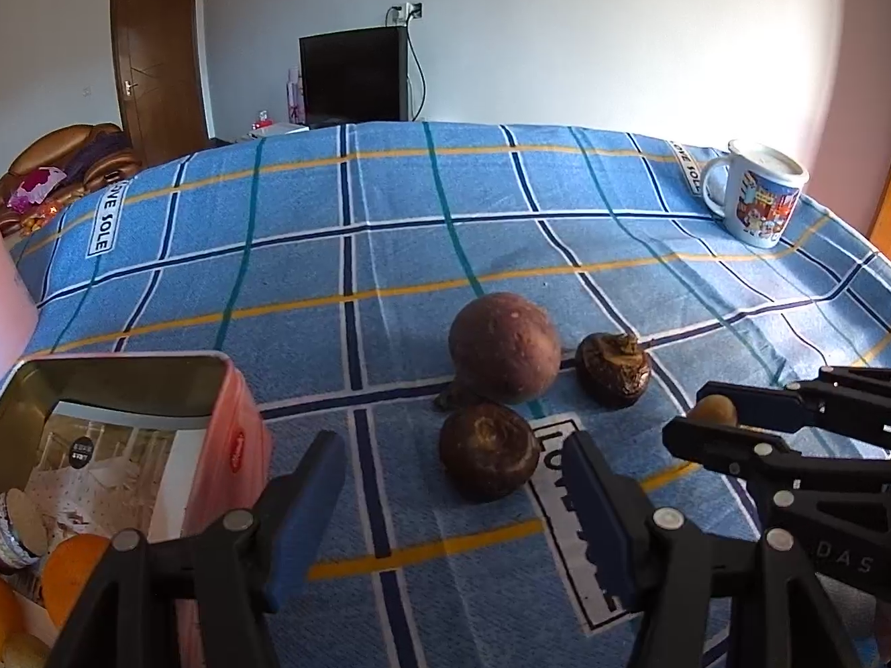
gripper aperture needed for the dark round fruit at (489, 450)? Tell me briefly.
Approximately 1.4 in.
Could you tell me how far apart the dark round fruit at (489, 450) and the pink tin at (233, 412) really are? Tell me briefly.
3.6 in or so.
